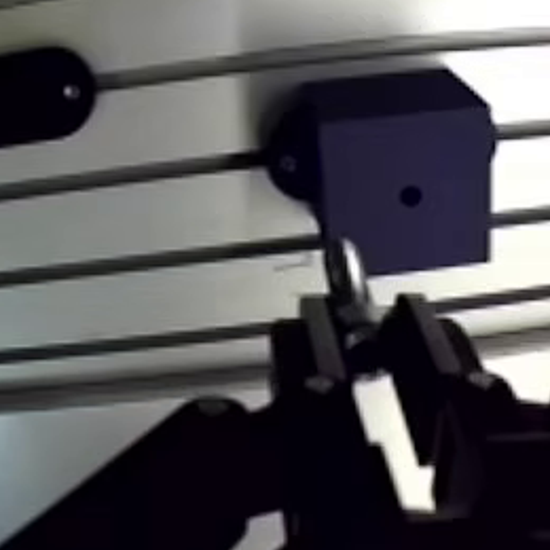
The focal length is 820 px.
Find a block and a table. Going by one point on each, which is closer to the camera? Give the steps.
Block: at (396, 159), depth ≈ 33.7 cm
Table: at (70, 297), depth ≈ 44.4 cm
Depths: 33.7 < 44.4
Answer: block
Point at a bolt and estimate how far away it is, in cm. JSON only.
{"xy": [347, 271], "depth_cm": 19.5}
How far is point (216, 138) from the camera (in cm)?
40.7
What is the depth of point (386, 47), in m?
0.391
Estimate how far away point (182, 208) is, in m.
0.422
